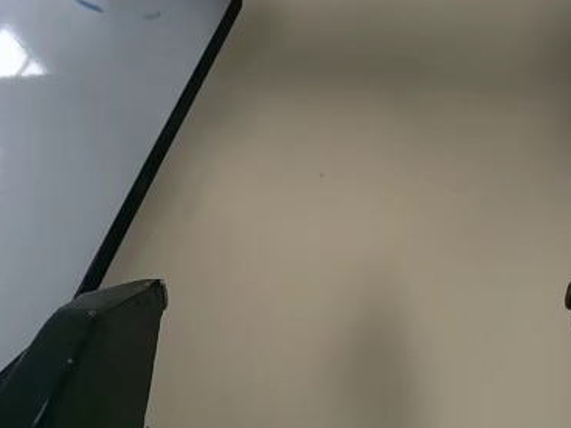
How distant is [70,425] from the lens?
0.065 m

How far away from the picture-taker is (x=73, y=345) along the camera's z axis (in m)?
0.070

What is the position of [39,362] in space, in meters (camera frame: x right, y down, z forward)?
(-0.027, 0.016, 0.068)

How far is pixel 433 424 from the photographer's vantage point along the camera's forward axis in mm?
169

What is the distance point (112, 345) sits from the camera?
0.078 metres

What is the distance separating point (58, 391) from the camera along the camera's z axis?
0.064 metres

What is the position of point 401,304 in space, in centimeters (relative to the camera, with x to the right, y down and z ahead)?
(3.8, 3.0, 19.8)

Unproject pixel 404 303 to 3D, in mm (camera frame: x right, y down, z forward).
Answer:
(39, 29, 198)

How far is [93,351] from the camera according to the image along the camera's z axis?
0.072 meters

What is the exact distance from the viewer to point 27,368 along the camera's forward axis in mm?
68

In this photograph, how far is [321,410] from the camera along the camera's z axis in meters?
0.175

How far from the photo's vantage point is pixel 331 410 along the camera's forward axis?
0.175 meters
